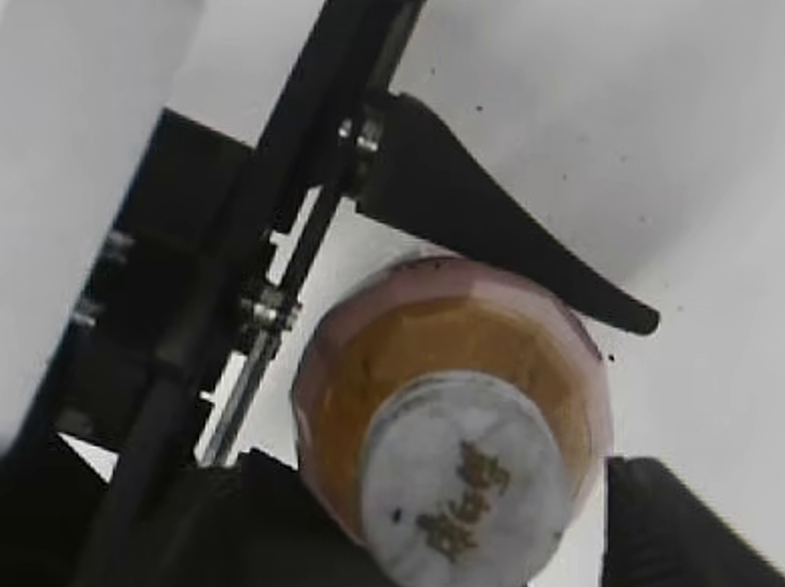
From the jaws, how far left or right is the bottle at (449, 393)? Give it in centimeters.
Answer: right 0.3 centimeters
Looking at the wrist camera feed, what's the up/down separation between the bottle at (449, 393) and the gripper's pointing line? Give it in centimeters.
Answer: up 1.0 centimeters
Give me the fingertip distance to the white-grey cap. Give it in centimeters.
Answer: roughly 1.1 centimeters
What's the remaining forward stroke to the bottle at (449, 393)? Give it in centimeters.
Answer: roughly 1.8 centimeters
